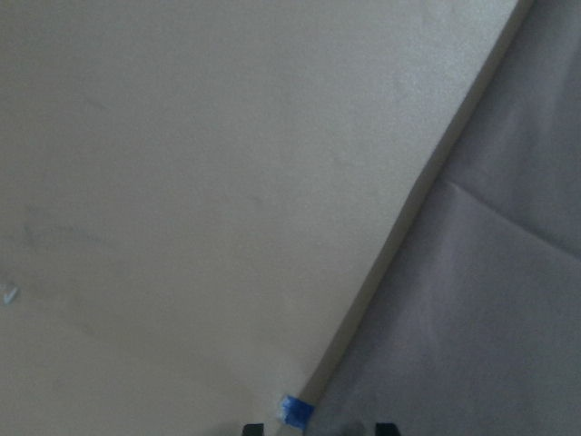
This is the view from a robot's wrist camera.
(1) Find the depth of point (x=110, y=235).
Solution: 146 mm
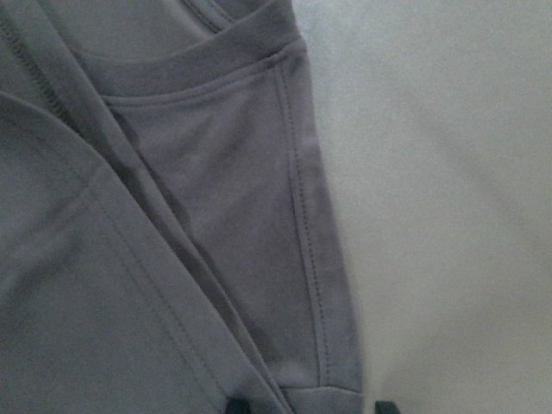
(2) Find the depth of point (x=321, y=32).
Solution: 162 mm
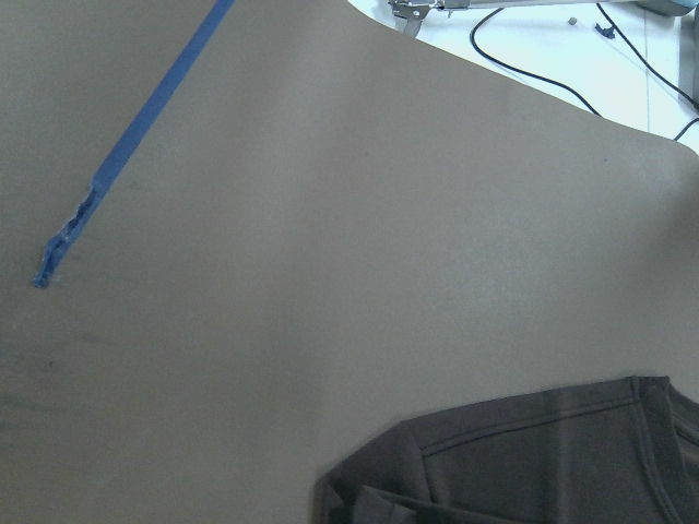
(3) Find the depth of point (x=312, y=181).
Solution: 286 mm
